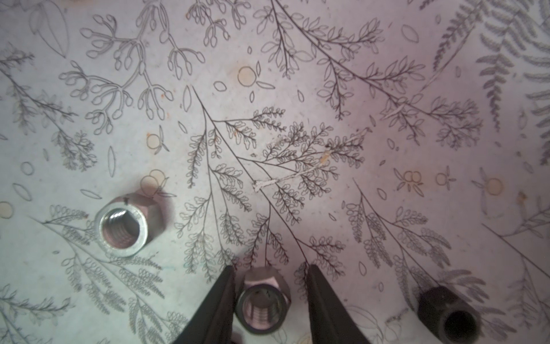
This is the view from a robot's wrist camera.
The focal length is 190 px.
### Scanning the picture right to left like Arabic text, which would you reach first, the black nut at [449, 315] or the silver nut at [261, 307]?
the black nut

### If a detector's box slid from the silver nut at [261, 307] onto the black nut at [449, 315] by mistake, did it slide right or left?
right

